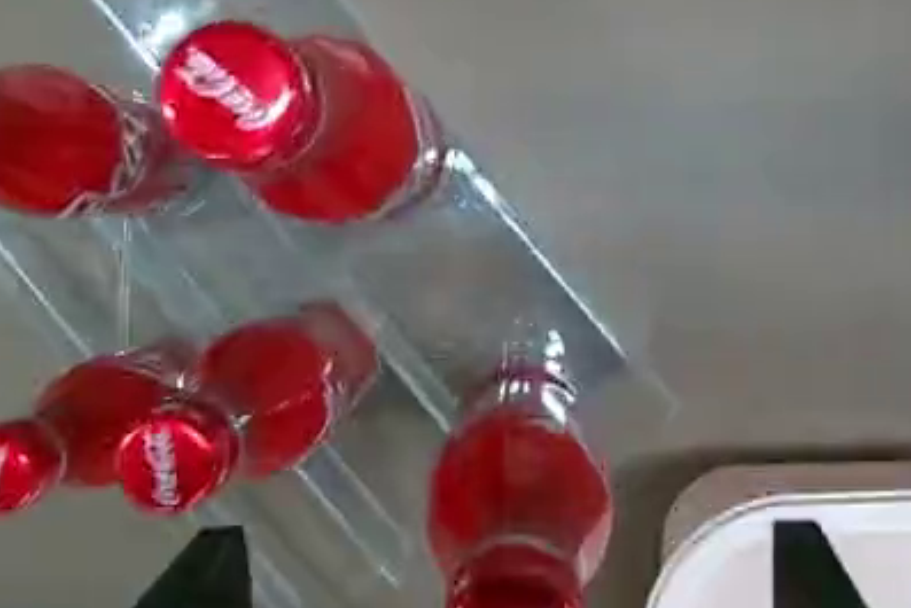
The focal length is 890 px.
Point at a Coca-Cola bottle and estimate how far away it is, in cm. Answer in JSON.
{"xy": [271, 386], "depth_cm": 28.4}
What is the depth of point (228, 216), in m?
0.491
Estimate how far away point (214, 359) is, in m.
0.290
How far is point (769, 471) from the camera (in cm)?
48.2
